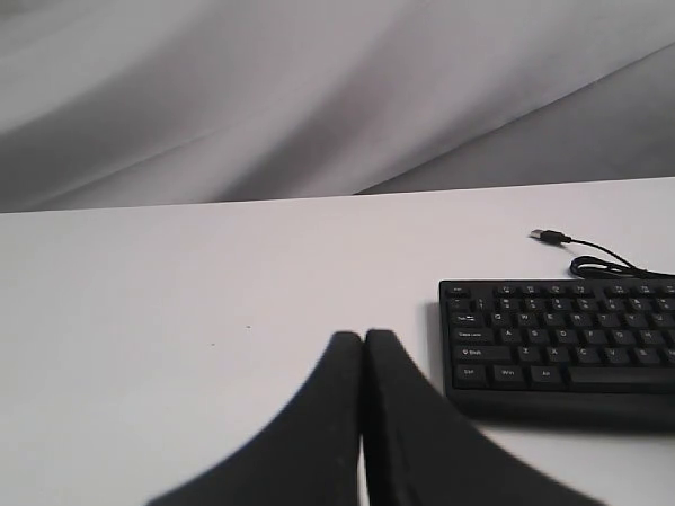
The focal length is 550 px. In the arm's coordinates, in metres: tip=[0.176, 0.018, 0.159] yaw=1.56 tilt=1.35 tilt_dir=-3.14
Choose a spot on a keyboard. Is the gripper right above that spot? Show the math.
Keyboard: pixel (586, 337)
Going straight down, the gripper lands: below the image
Offset right in the image ≈ 0.143 m
Offset up in the image ≈ 0.199 m
Image right, in the arm's axes = (cos(yaw), sin(yaw)) = (cos(1.56), sin(1.56)) = (0.011, 1.000)
Image up, in the arm's axes = (-sin(yaw), cos(yaw)) = (-1.000, 0.011)
Move = offset right · image right + offset up · image up = 0.143 · (0.011, 1.000) + 0.199 · (-1.000, 0.011) = (-0.197, 0.145) m
New position = tip + move = (0.176, 0.018) + (-0.197, 0.145) = (-0.021, 0.163) m
Length of the move = √((-0.197)² + 0.145²) = 0.245 m
Lined up (within 0.02 m)? 0.245 ≥ 0.02, so no
